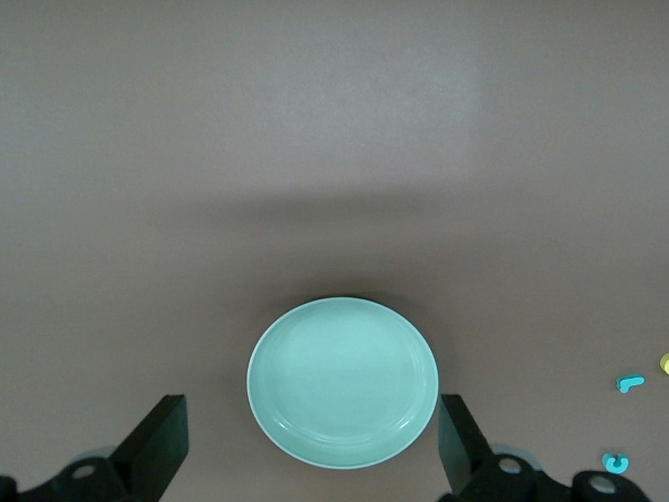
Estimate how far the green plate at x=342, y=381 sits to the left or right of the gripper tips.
right by 1.1 cm
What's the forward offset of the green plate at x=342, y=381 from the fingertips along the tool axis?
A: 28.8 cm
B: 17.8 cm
A
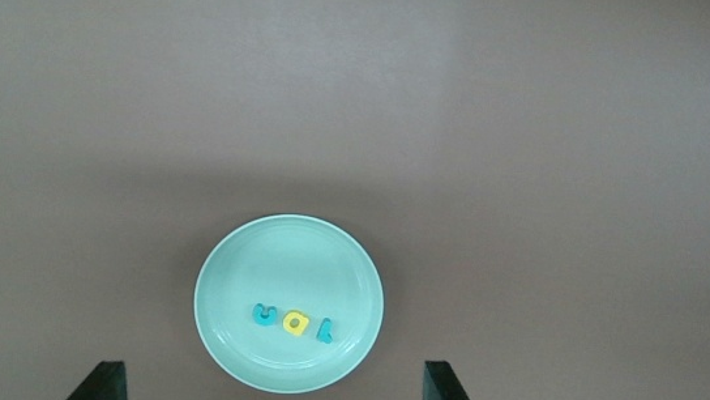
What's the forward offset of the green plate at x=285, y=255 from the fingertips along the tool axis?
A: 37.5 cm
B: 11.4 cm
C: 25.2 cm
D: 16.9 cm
A
